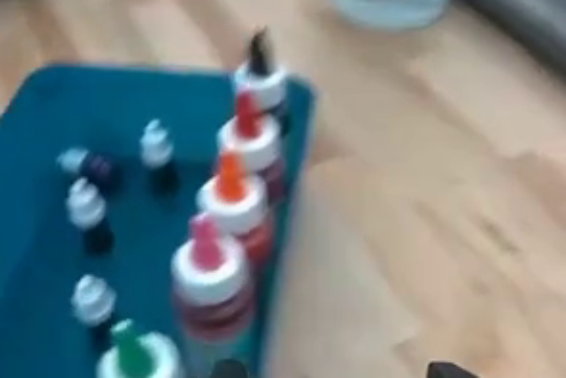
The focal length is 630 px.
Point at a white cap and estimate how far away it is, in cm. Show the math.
Position in the image: (85, 204)
Edges: (86, 179), (86, 229)
Size in the image = 229 - 179 = 50 px
Real size ≈ 2.9 cm
Distance = focal length · real size / size in the image = 630 · 2.9 / 50 = 36.5 cm
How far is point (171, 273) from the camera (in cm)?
38.2
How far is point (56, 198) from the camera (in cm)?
41.4
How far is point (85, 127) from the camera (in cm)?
42.6
